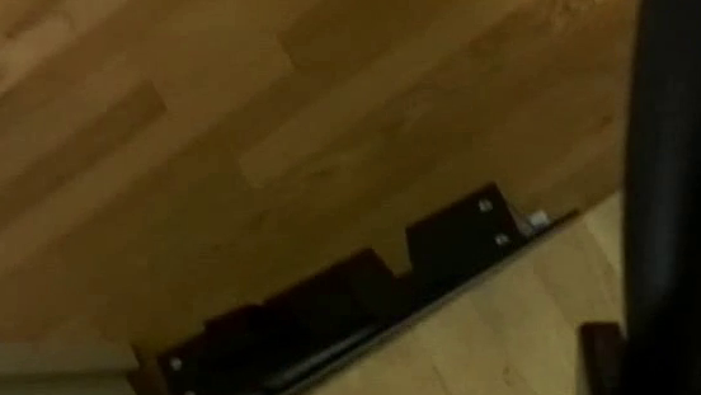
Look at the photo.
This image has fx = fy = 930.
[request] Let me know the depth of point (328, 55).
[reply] ~137.9 centimetres
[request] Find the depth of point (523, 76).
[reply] ~128.2 centimetres
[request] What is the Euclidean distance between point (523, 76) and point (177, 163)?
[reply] ~52.1 centimetres
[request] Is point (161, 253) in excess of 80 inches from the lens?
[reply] no
